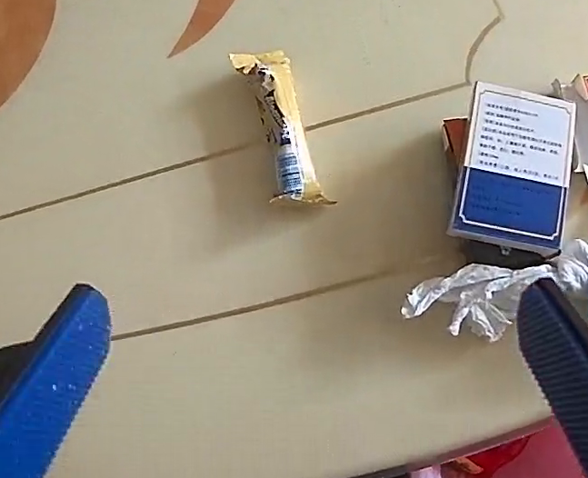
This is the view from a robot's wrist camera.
At what distance from the camera does the surface at (x=128, y=439) appear? Tell me briefly. -> 0.344 metres.
Q: distance between the surface at (x=459, y=473) and the cream desk near (x=101, y=119)? Tell me briefly. -> Straight line: 0.633 metres.
Where in the image can you see the blue-and-white box? -> (x=514, y=160)
I want to know how far the surface at (x=466, y=359) is from the camera. Tell me briefly. -> Maybe 0.321 metres.
Quick one: depth of the yellow snack wrapper? Answer in a sentence. -> It's roughly 0.324 metres from the lens.
Locate a crumpled white tissue and estimate the distance from the camera (meters). -> (x=469, y=297), 0.291 metres
